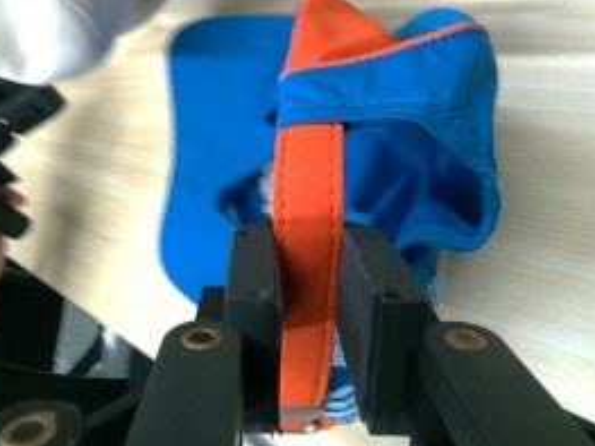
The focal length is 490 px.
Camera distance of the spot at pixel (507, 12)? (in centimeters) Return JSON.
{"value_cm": 20.6}
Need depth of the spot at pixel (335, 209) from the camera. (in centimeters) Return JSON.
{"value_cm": 11.4}
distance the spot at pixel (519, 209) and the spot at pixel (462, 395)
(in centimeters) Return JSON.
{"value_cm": 16.2}
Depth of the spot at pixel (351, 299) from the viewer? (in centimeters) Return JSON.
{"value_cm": 9.4}
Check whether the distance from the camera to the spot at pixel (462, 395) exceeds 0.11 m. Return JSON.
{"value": false}
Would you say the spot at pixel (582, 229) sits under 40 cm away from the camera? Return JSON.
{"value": true}
